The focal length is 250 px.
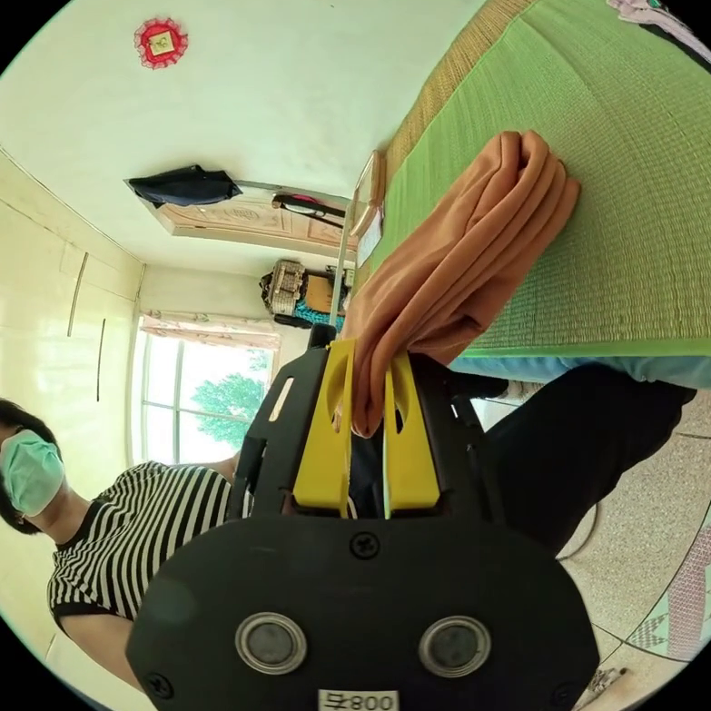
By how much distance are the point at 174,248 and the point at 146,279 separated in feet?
3.092

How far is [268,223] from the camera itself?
1939 mm

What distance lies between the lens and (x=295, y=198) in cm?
143.2

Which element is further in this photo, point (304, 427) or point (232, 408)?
point (232, 408)

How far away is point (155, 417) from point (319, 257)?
3409mm

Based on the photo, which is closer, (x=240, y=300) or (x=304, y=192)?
(x=304, y=192)

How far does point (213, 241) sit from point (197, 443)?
9.506 ft

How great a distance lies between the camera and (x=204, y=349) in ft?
10.679

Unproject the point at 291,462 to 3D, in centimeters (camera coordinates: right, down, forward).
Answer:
(-1.8, 3.0, 6.7)

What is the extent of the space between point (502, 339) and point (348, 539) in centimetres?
33.8

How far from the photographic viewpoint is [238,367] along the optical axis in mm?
3364

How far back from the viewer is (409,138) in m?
0.722

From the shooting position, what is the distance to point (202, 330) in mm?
3027

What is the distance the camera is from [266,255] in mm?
2502

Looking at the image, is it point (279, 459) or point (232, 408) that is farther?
point (232, 408)

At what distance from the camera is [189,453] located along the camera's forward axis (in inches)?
131.18

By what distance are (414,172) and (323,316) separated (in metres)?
2.281

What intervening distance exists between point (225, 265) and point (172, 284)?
0.876 metres

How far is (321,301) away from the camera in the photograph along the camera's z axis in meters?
2.782

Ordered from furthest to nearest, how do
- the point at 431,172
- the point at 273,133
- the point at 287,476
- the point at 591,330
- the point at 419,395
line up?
the point at 273,133, the point at 431,172, the point at 591,330, the point at 419,395, the point at 287,476

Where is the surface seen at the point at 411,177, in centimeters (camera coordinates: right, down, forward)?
(17.8, -57.6, 69.2)

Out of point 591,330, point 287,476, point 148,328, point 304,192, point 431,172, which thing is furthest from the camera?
point 148,328

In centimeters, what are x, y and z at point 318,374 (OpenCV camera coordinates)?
(-1.4, 0.7, 9.6)
